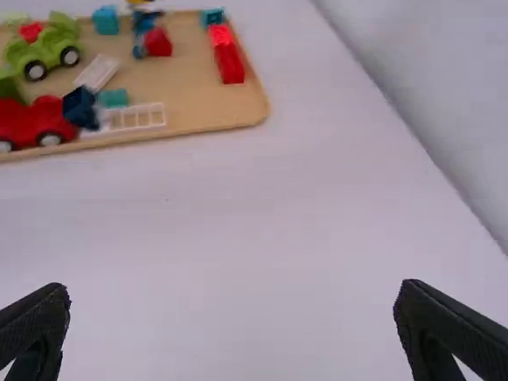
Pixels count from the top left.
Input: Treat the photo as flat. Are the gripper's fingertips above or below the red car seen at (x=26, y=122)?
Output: below
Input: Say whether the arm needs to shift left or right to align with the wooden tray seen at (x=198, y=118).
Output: left
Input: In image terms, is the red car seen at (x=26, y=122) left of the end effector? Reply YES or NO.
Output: YES
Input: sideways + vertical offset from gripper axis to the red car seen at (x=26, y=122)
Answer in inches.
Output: left 8.7 inches; down 1.4 inches
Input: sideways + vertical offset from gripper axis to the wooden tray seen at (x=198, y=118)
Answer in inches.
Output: left 1.8 inches; down 2.0 inches
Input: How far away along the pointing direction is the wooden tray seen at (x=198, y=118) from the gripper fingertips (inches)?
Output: roughly 13.7 inches
